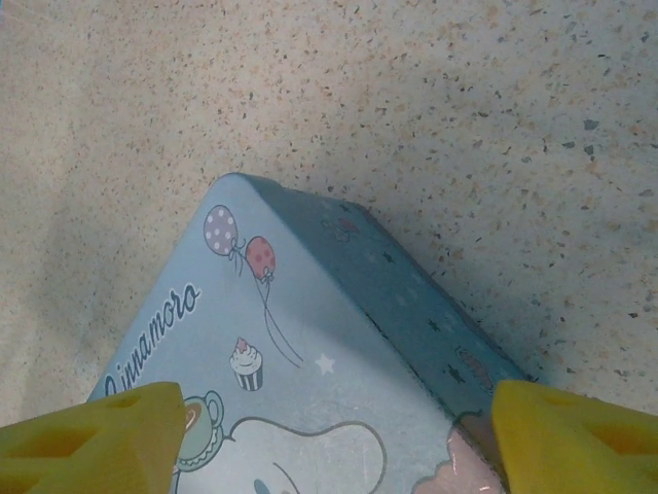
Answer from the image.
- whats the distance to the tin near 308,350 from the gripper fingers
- Estimated at 0.9 inches.
